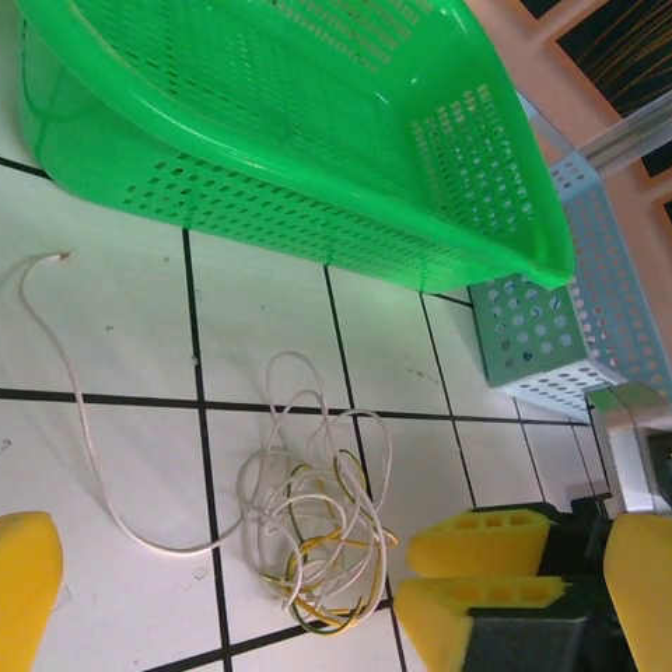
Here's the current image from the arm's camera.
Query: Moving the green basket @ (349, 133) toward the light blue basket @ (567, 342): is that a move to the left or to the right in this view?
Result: right
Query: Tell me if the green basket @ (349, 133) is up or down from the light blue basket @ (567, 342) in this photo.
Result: up
